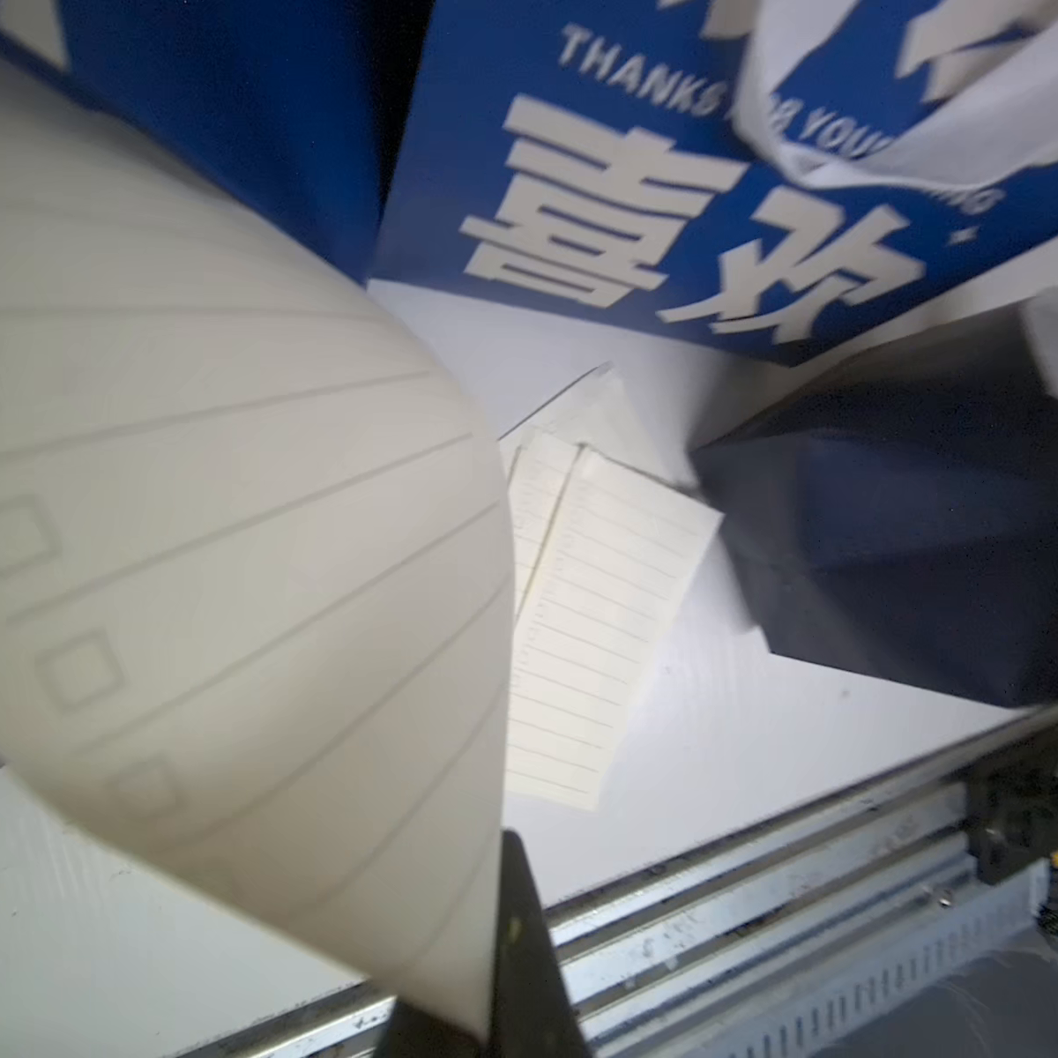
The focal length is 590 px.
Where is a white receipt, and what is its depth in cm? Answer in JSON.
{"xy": [629, 538], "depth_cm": 26.2}
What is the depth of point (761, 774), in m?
0.299
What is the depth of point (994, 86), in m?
0.131
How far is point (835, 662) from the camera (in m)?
0.239
